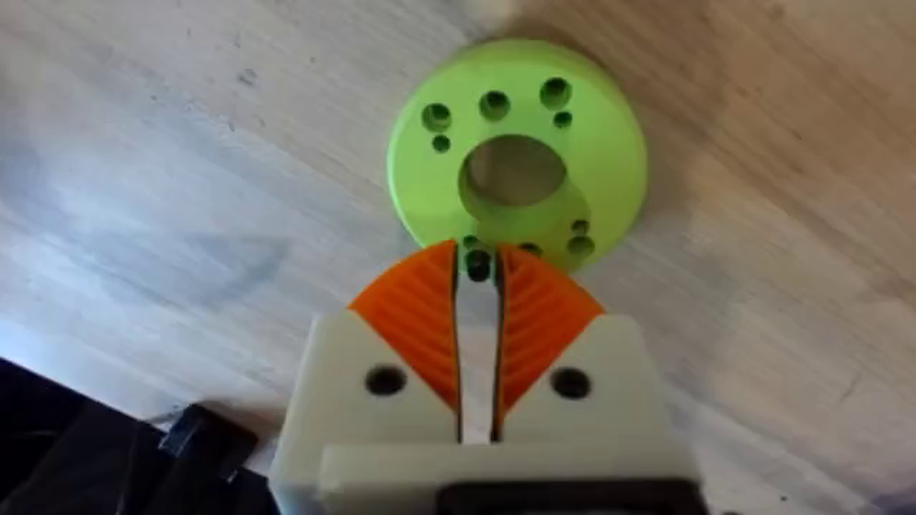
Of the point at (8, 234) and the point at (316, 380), the point at (8, 234) is lower.
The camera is 18 centimetres above the work surface.
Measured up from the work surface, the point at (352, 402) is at 12 centimetres.
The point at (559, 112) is 2 centimetres above the work surface.
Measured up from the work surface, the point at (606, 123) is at 2 centimetres.
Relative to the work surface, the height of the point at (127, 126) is 0 centimetres.
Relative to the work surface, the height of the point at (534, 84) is 2 centimetres.
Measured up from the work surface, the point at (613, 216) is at 2 centimetres.
